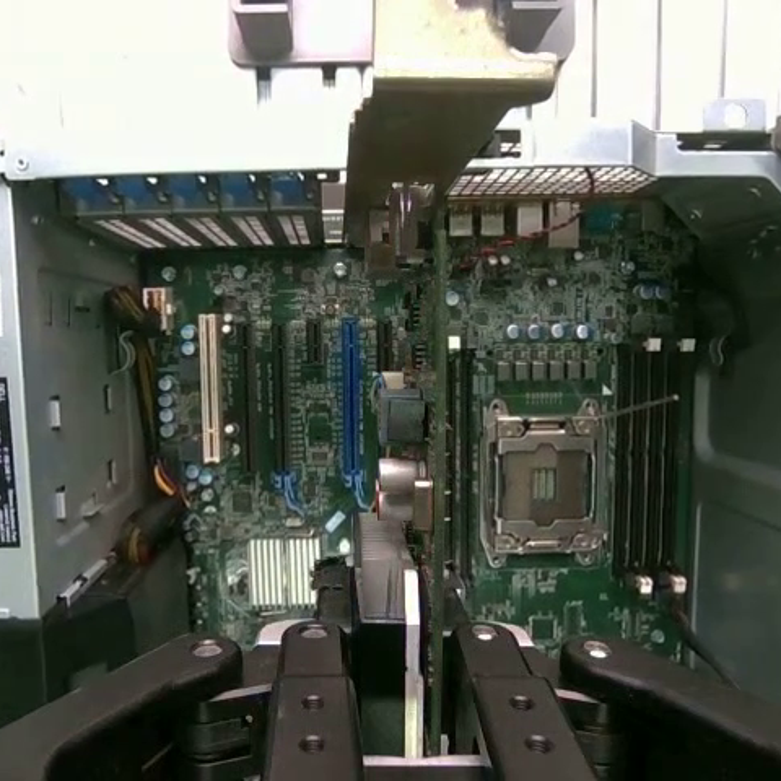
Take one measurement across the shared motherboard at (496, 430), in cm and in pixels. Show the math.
Real size ≈ 31.7 cm
Endpoints: (158, 430), (687, 430)
Apparent size = 687 − 158 = 529 px
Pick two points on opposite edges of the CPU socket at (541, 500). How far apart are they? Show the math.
Real size ≈ 8.3 cm
Endpoints: (538, 417), (543, 553)
Apparent size = √((543 − 538)² + (553 − 417)²) = 136 px
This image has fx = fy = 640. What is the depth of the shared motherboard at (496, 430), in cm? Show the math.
Depth = focal length × real size / apparent size = 640 × 31.7 / 529 = 38.4 cm
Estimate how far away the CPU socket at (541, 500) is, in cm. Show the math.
Depth = focal length × real size / apparent size = 640 × 8.3 / 136 = 39.1 cm
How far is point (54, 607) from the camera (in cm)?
25.5
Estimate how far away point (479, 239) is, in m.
0.370
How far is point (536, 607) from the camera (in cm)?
39.5
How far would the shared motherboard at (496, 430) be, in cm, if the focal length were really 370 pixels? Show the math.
Depth = focal length × real size / apparent size = 370 × 31.7 / 529 = 22.2 cm
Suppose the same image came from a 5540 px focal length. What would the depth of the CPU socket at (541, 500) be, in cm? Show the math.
Depth = focal length × real size / apparent size = 5540 × 8.3 / 136 = 338.1 cm
